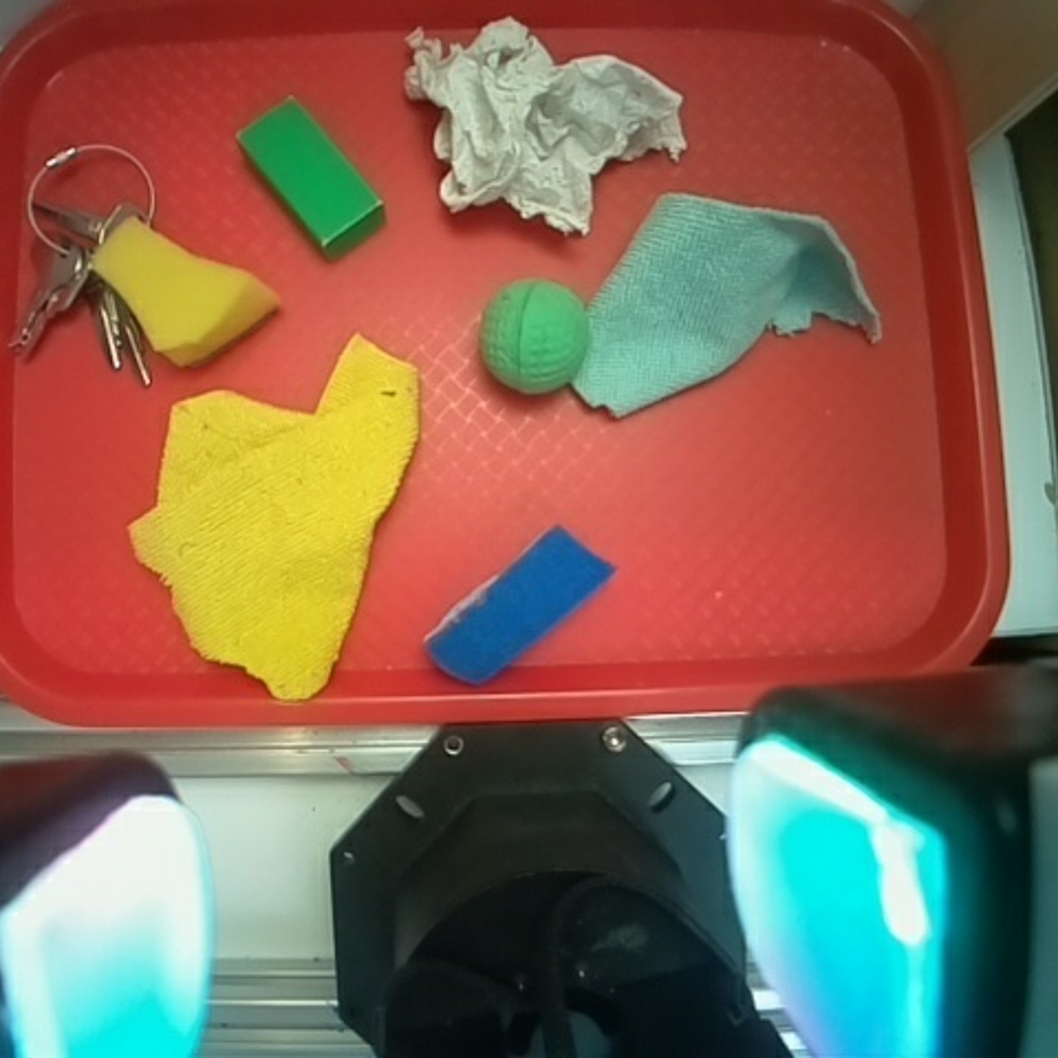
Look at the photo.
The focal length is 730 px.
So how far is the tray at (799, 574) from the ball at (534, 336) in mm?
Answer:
143
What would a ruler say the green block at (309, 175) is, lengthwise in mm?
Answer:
63
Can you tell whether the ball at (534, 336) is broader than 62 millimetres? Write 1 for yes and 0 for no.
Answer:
0
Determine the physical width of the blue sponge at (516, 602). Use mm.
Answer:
28
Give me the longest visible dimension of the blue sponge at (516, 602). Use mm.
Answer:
70
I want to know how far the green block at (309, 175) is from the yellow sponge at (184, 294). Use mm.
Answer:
69
